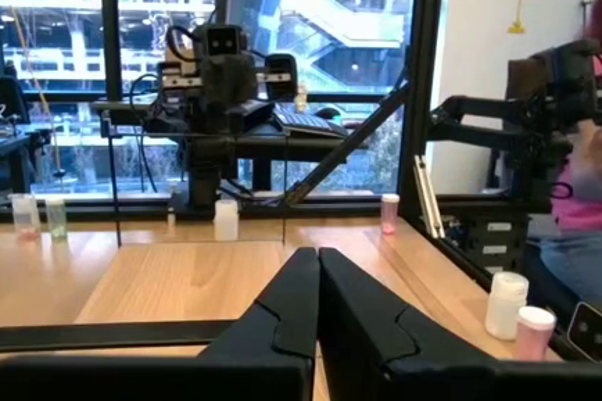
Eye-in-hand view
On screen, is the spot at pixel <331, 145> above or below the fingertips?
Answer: above
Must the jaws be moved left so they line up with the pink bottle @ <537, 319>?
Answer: nope
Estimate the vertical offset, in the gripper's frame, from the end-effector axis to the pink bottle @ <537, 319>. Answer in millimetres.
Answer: down 170
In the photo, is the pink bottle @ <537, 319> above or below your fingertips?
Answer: below
